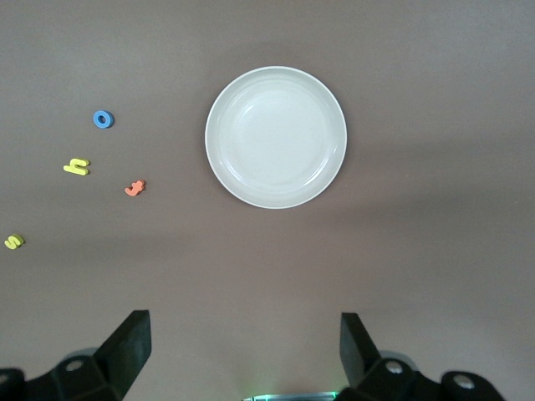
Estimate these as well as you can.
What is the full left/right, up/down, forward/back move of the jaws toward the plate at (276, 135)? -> right 2.3 centimeters, up 11.9 centimeters, forward 32.1 centimeters
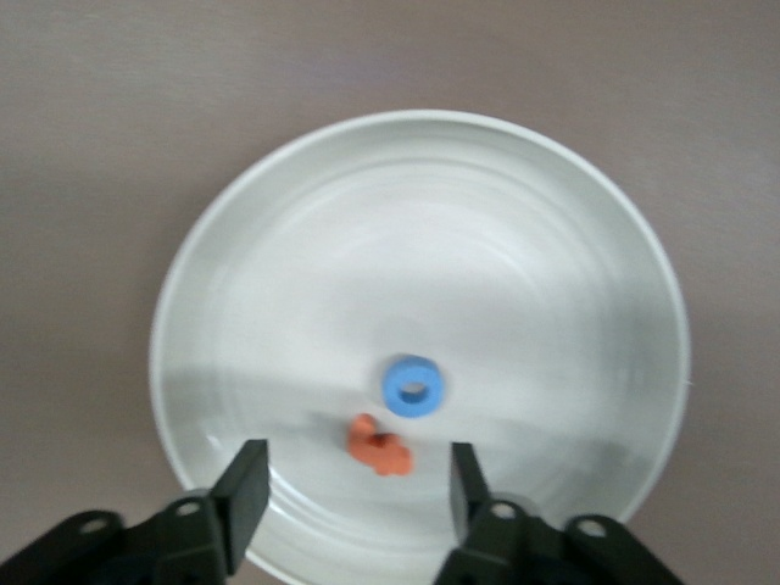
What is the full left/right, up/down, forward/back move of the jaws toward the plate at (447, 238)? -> right 3.2 centimeters, up 7.9 centimeters, forward 2.9 centimeters
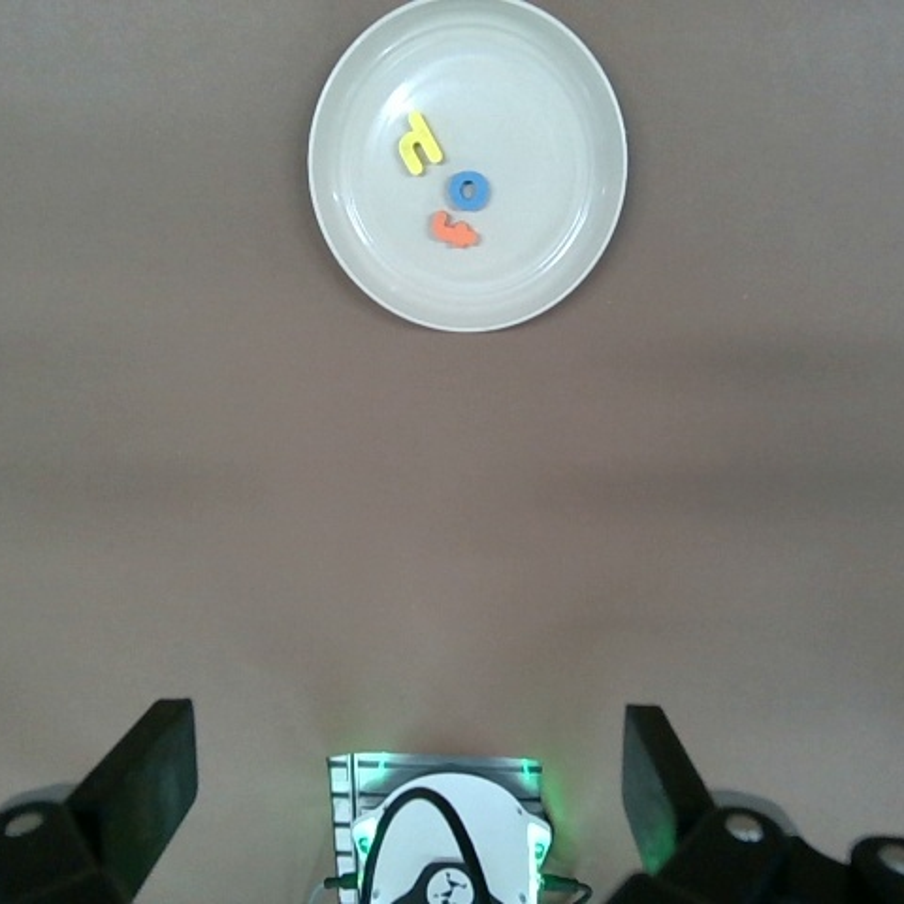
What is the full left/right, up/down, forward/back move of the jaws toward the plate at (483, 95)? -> right 2.5 centimeters, up 24.9 centimeters, forward 31.8 centimeters
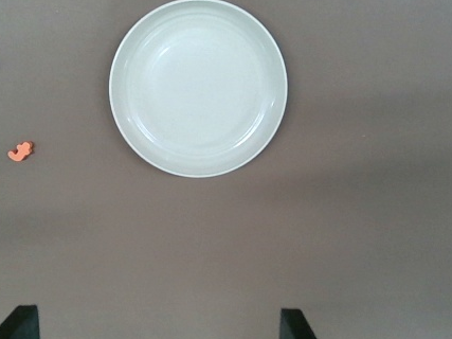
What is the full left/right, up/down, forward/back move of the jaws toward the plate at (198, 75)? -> right 2.3 centimeters, up 12.9 centimeters, forward 32.2 centimeters
